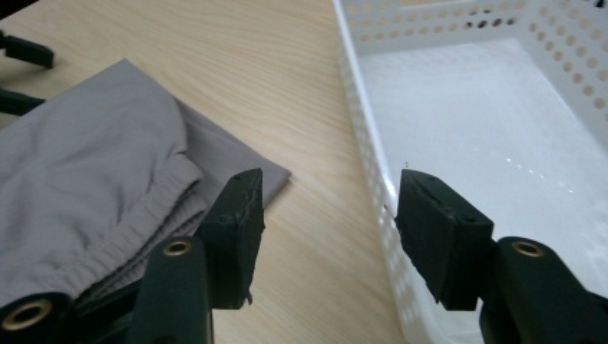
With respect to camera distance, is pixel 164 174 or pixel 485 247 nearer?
pixel 485 247

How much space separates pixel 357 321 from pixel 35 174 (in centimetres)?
28.0

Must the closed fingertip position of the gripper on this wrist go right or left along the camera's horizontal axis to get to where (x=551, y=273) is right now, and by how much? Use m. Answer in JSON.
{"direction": "right", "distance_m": 0.039}

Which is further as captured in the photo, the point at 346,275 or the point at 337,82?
the point at 337,82

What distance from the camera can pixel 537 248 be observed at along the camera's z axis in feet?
0.219

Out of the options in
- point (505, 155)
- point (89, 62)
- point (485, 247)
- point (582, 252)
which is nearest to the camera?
point (485, 247)

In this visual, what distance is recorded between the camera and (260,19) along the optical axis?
0.380 meters

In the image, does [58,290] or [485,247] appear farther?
[58,290]

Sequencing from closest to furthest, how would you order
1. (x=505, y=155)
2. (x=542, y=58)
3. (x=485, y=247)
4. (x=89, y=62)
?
1. (x=485, y=247)
2. (x=505, y=155)
3. (x=542, y=58)
4. (x=89, y=62)

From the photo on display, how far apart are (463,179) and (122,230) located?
0.848ft

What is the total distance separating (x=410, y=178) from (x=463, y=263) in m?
0.030

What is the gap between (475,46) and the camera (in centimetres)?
33.0

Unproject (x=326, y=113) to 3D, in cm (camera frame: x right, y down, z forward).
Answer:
(2.2, -5.5, 29.2)

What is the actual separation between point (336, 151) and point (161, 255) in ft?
0.704

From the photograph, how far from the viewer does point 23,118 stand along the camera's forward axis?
0.925 ft

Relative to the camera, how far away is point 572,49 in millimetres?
270

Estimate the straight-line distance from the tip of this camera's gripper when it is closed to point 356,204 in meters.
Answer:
0.134

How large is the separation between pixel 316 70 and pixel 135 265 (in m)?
0.242

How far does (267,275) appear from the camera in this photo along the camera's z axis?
0.712 feet

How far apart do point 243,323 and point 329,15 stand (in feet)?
1.129

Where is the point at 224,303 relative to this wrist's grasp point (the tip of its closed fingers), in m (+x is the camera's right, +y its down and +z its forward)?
(-0.028, 0.024, -0.035)

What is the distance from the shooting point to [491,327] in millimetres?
68

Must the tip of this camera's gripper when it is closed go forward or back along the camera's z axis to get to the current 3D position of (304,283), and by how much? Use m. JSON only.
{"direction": "forward", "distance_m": 0.101}

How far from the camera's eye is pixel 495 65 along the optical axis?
31.3 cm

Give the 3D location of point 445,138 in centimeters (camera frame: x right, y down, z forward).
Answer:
(12.4, -3.0, 26.9)

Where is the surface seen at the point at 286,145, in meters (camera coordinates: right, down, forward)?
(-0.015, -0.024, 0.276)

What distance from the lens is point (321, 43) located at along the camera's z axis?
348 millimetres
